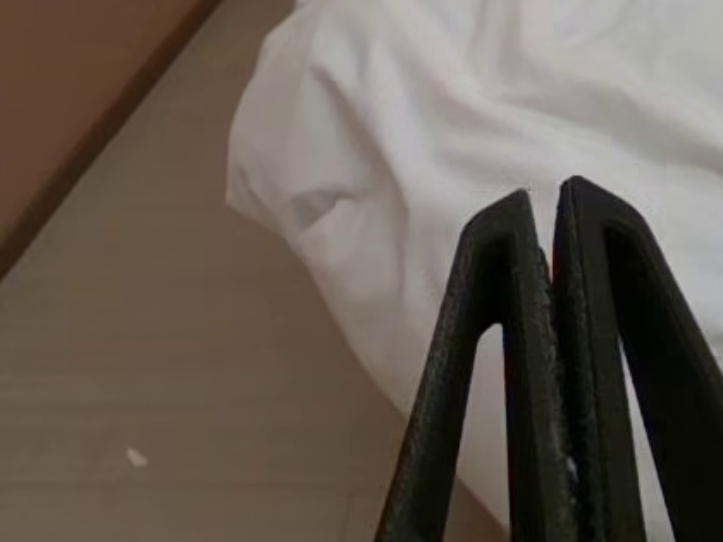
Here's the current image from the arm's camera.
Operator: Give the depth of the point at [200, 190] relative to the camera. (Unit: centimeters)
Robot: 155.8 centimeters
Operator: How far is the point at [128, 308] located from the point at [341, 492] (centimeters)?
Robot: 41.9 centimeters
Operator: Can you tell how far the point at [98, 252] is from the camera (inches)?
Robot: 58.6 inches
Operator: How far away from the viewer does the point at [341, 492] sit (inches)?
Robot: 43.9 inches
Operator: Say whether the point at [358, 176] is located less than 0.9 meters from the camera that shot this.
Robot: Yes
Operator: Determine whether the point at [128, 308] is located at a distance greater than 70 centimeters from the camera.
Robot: Yes
